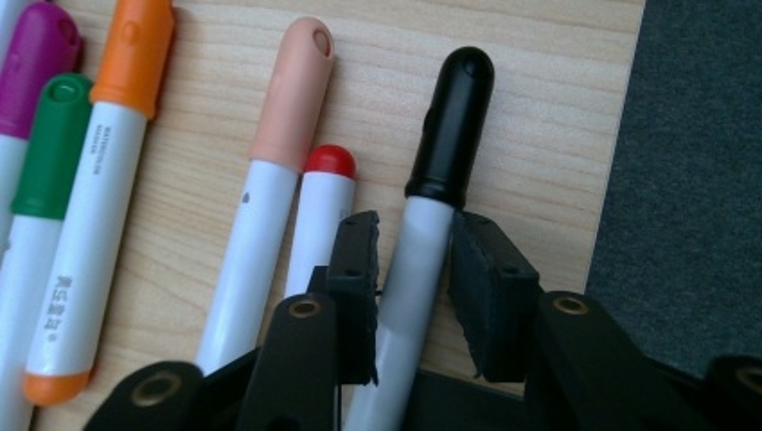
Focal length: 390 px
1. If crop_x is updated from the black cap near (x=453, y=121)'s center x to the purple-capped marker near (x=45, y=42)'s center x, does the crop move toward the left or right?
Left.
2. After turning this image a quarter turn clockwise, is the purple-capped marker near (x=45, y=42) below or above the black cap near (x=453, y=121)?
Above.
